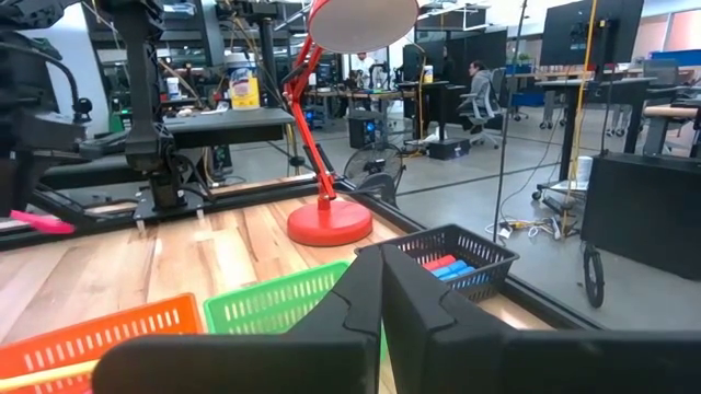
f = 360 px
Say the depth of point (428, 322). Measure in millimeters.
64 mm
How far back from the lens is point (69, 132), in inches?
16.9 in
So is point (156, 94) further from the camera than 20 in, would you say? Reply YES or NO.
YES
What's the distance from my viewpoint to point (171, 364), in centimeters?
3.5 cm
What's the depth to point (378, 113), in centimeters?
463.2 cm
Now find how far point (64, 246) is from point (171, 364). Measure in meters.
0.752 m
